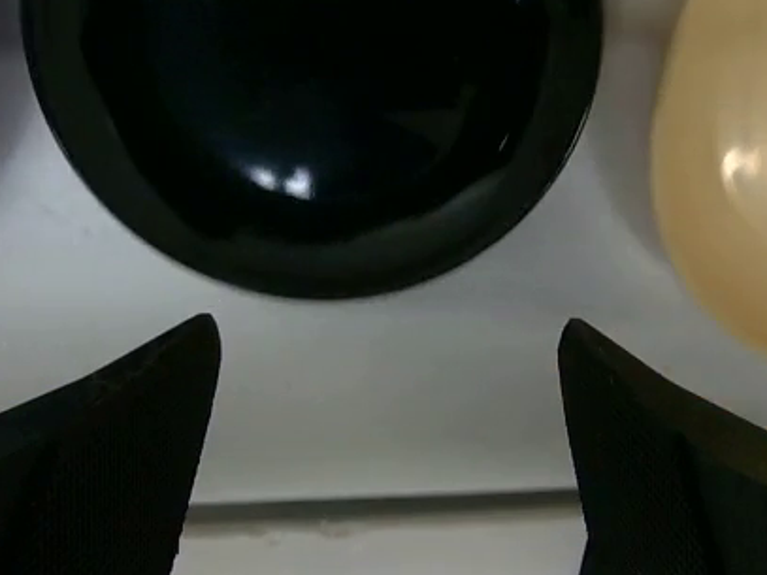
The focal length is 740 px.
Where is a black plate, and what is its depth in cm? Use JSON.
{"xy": [311, 38], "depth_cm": 20.2}
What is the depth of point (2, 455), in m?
0.08
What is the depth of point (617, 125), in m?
0.23
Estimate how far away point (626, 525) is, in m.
0.10
